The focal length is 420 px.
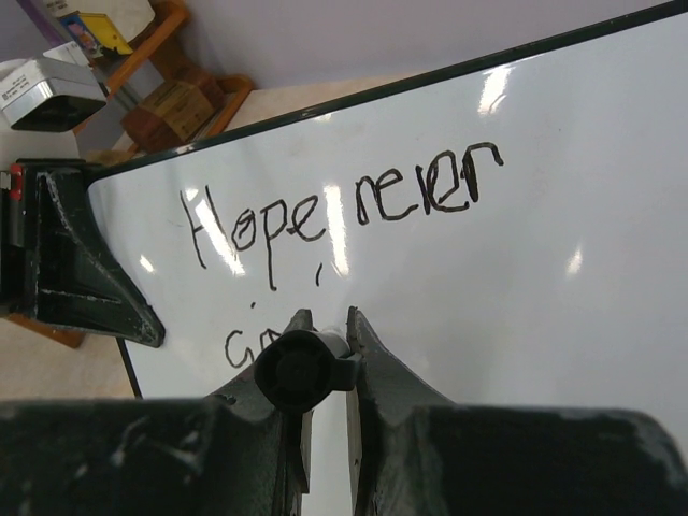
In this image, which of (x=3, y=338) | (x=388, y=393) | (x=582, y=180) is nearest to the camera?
(x=388, y=393)

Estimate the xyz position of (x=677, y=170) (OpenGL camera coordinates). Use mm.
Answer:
(146, 40, -182)

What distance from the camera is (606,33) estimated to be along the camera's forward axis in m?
0.180

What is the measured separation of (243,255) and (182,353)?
84 millimetres

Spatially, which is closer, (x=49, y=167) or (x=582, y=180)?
(x=582, y=180)

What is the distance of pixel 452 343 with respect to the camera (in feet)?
0.732

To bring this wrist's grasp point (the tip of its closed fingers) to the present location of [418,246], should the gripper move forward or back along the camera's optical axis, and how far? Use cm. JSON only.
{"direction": "forward", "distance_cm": 7.1}

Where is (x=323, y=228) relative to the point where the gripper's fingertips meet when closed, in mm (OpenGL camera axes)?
(-8, 38, -85)

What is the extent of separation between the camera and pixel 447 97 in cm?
20.3

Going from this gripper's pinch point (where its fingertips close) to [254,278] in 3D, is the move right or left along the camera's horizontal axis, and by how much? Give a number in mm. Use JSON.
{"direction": "left", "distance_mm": 50}

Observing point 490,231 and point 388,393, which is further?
point 490,231

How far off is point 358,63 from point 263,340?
20.11 inches

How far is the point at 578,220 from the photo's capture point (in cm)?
19.6

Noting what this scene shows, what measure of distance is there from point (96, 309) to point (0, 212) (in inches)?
3.09

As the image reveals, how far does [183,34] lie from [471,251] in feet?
2.257

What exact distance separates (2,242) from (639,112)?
1.145 ft

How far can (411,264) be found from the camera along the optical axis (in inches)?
8.77

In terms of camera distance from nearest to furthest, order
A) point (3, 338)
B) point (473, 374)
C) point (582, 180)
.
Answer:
point (582, 180) < point (473, 374) < point (3, 338)

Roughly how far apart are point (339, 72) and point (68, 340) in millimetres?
535

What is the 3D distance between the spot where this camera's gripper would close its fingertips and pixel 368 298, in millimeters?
86

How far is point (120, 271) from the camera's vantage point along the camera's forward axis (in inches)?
10.74

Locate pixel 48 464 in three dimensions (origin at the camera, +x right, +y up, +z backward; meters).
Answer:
(-0.022, -0.015, -0.031)

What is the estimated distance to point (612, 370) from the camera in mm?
203

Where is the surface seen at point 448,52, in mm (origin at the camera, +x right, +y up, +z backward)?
(142, 283, -565)

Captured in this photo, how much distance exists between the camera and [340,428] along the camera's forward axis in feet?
0.897

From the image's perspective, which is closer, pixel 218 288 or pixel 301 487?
pixel 301 487

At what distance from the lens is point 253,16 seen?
0.617 m
